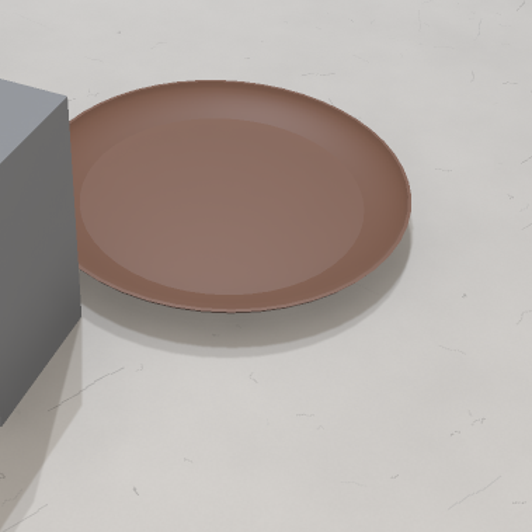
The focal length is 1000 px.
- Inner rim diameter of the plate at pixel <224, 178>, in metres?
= 0.13
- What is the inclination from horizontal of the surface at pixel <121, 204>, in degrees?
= 0
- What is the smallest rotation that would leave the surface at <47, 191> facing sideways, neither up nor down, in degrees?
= 0
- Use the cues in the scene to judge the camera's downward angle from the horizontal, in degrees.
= 42
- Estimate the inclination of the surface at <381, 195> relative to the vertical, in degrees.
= 67
